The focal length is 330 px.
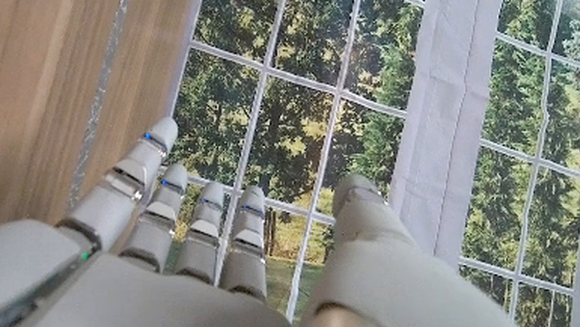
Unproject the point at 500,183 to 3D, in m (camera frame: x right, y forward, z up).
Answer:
(0.361, 0.684, -0.038)

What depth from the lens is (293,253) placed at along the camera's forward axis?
1.803 ft

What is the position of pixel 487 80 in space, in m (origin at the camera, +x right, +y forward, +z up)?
(0.339, 0.702, 0.131)

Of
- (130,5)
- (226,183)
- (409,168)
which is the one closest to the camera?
(130,5)

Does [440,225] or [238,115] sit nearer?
[238,115]

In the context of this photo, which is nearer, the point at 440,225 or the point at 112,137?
the point at 112,137

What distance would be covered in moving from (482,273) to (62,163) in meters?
0.677

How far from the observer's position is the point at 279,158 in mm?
565

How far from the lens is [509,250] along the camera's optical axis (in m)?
0.671

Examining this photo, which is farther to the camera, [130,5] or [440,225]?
[440,225]

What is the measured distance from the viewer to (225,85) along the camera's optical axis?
0.555m

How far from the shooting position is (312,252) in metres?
0.560

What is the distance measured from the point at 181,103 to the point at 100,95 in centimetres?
27.8

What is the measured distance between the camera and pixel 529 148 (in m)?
0.712

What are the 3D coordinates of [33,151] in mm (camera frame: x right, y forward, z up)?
(-153, 176, 8)

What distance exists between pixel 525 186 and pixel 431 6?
1.114 ft

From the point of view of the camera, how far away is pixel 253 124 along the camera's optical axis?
0.561 m

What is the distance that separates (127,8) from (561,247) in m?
0.793

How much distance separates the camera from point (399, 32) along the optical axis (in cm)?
66.1

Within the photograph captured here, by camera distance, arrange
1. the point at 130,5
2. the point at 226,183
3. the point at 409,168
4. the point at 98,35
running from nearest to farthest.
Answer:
1. the point at 98,35
2. the point at 130,5
3. the point at 226,183
4. the point at 409,168

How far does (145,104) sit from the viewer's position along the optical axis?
403 mm

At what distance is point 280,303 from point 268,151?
0.755ft

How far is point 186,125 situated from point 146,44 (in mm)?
183
